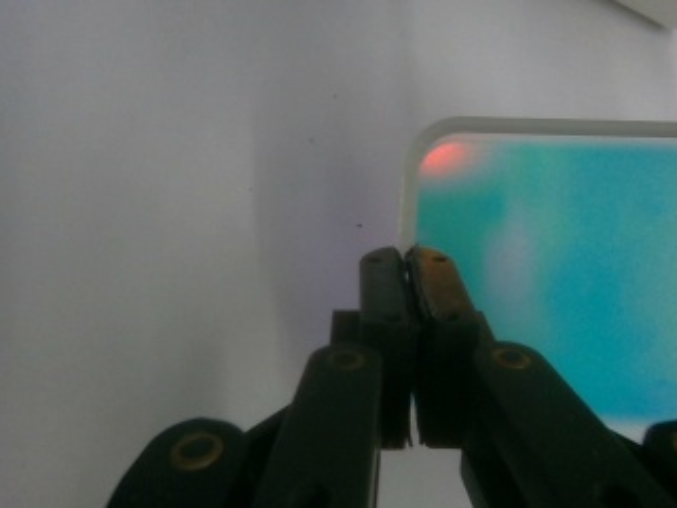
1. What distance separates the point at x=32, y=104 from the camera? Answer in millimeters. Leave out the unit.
128
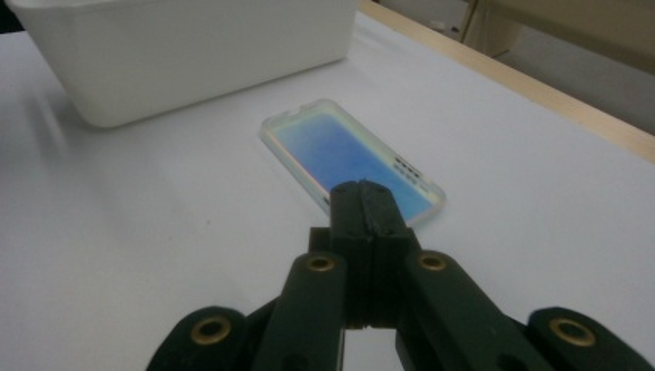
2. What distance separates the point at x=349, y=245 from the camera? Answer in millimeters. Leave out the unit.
76
